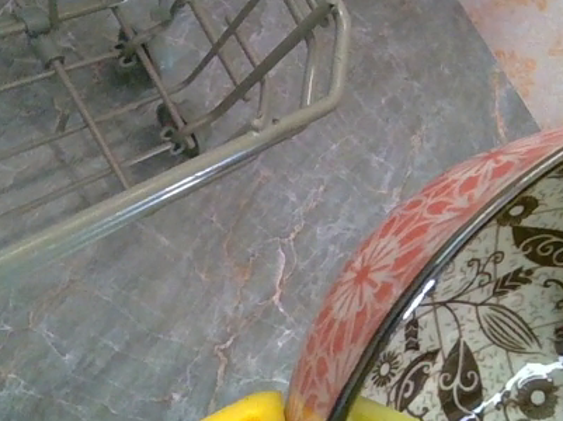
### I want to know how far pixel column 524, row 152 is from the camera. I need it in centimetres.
It's about 7.4 centimetres away.

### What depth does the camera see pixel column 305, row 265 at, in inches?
Pixel column 305, row 265 sits about 14.0 inches away.

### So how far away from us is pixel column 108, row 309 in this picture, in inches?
11.4 inches from the camera.

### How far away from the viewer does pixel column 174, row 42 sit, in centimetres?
Roughly 35.1 centimetres from the viewpoint.

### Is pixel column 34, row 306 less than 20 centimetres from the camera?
no

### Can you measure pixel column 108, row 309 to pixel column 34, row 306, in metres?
Just about 0.036 metres.

